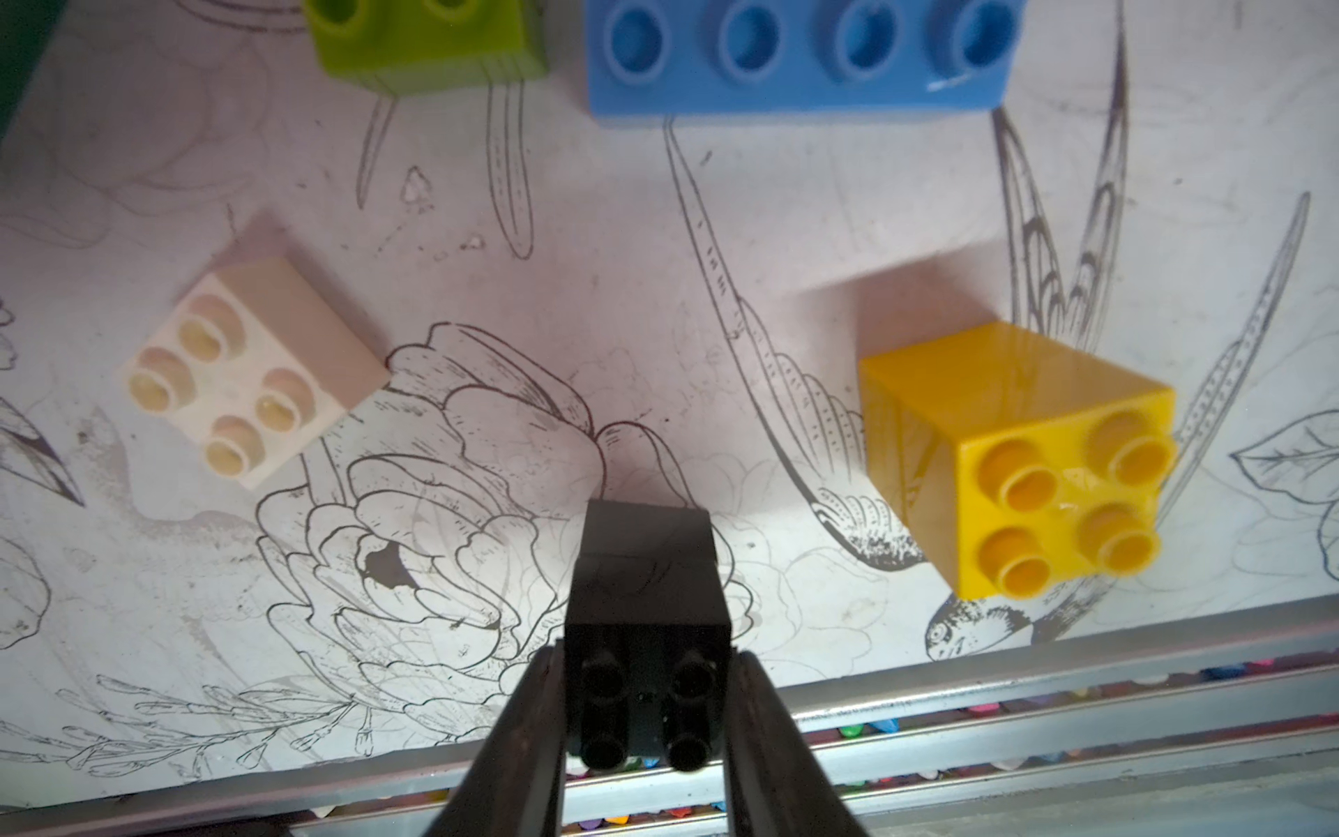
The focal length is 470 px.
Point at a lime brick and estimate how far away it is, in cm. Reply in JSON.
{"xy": [428, 37], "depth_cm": 6.8}
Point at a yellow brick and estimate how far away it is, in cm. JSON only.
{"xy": [1015, 464], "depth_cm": 7.1}
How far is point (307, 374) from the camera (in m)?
0.09
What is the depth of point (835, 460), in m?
0.12
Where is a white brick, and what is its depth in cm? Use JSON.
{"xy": [246, 370], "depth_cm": 8.8}
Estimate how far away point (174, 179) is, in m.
0.09
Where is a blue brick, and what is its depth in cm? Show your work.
Pixel: (789, 58)
Endpoints: (585, 59), (1012, 59)
Size in the image = 1012 - 585 = 427 px
True size ≈ 6.1 cm
Depth = focal length × true size / size in the image = 470 × 6.1 / 427 = 6.7 cm
